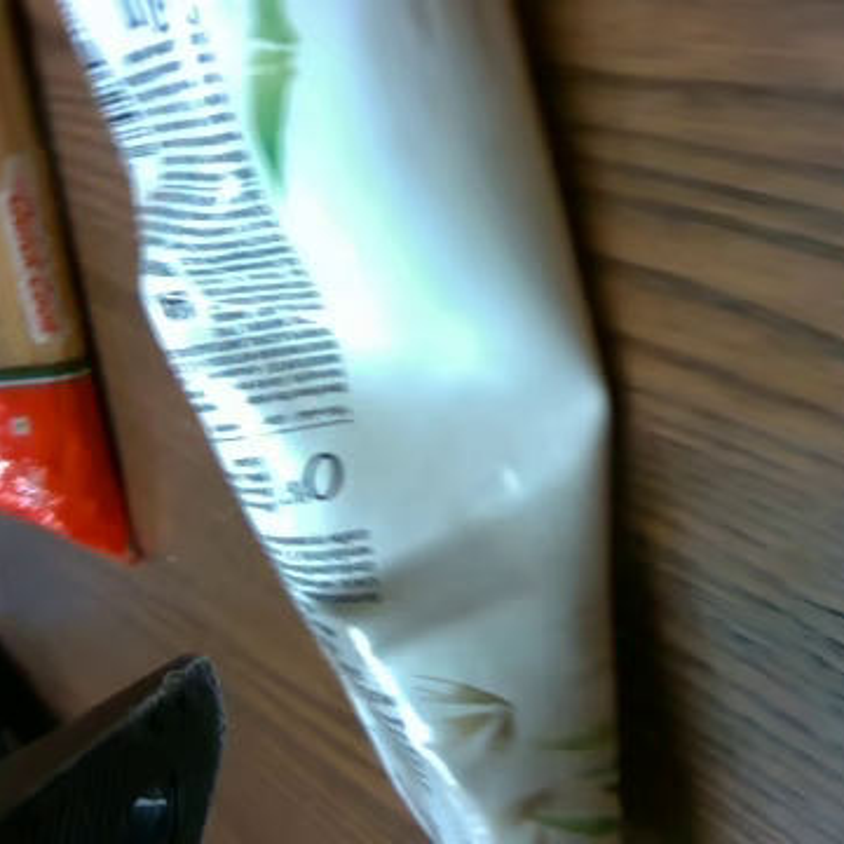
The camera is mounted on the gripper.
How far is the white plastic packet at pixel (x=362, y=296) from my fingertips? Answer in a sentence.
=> The gap between the jaw tips and the white plastic packet is about 5.3cm.
